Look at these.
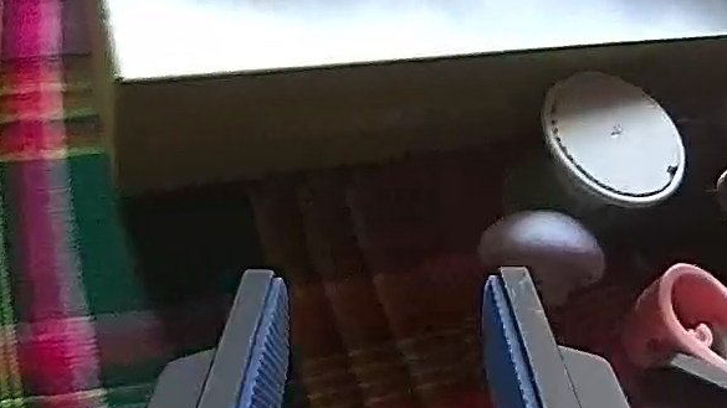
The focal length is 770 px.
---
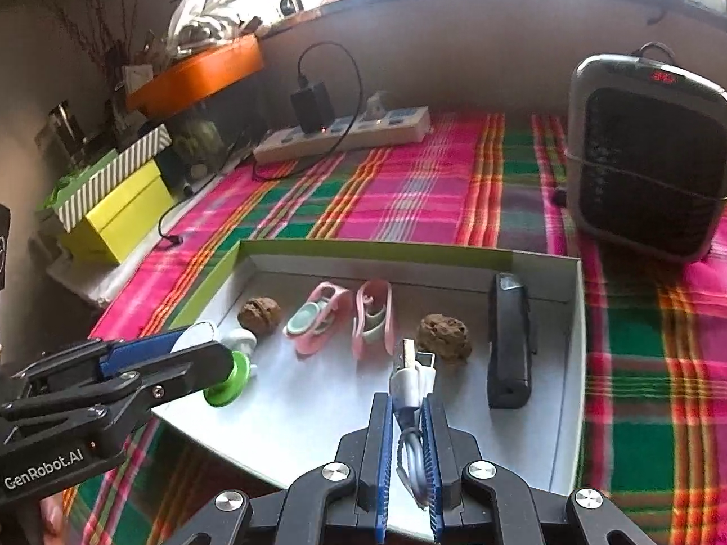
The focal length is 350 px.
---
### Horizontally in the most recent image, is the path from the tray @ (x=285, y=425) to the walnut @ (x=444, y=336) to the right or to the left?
right

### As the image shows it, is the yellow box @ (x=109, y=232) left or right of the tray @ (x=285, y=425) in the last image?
left

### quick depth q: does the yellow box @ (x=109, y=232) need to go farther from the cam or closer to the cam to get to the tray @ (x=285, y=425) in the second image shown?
closer

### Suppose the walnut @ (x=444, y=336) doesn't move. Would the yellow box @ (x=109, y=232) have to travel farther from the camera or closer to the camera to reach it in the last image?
closer

